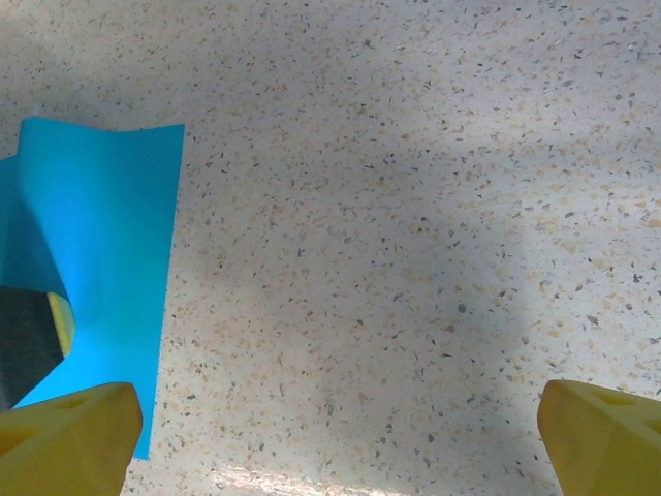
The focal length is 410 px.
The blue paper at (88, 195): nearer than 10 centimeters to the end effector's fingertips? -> no
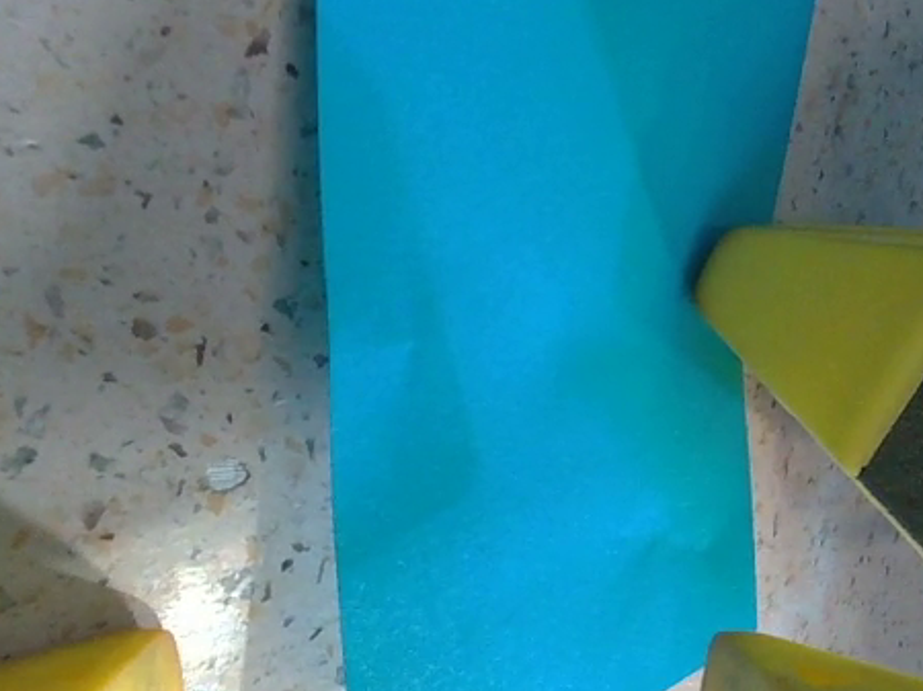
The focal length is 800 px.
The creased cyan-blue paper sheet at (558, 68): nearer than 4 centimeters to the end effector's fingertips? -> no
